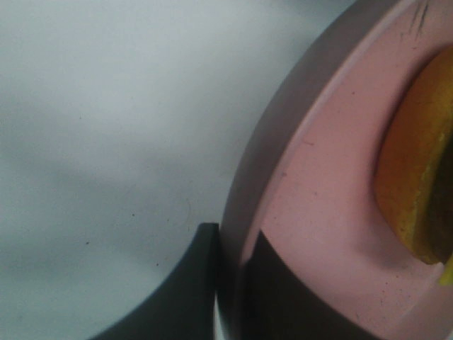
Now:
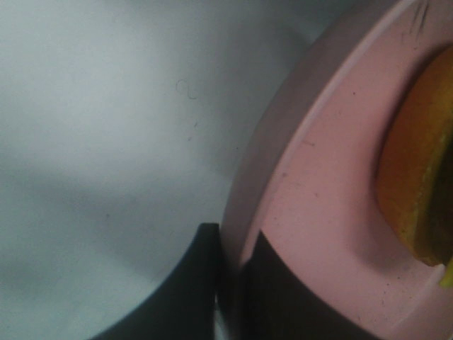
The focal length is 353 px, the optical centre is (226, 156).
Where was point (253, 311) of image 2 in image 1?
on the gripper
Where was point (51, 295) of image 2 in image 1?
hidden
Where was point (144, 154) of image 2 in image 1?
hidden
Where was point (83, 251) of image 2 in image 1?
hidden
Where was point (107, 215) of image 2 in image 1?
hidden
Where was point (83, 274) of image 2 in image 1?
hidden
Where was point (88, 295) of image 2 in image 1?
hidden
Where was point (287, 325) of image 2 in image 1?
on the gripper
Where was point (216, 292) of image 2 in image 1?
on the gripper
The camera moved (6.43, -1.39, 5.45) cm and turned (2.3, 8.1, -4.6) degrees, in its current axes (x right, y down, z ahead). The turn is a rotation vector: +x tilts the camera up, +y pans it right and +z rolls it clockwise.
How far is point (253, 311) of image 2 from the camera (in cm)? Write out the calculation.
In image 1: it moves with the camera, so can't triangulate
Depth by eye ≈ 7.7 cm
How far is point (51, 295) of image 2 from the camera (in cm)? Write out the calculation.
In image 1: hidden, so can't triangulate
Depth by eye ≈ 21.0 cm
